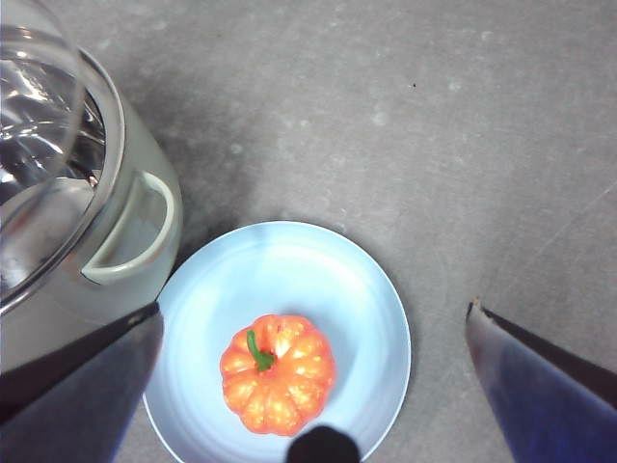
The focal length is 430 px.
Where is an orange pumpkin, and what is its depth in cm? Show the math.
Pixel: (277, 362)
Edge pixels: (233, 410), (323, 336)
Span in pixels = sqrt((323 - 233)**2 + (410 - 336)**2) = 117 px
Physical span ~ 7.5 cm
Distance = focal length * physical span / span in pixels = 430 * 7.5 / 117 = 27.6 cm
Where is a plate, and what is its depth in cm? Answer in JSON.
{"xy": [271, 267], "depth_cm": 37.0}
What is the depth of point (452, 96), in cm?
44.4
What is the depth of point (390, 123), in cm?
43.3
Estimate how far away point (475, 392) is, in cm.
33.1
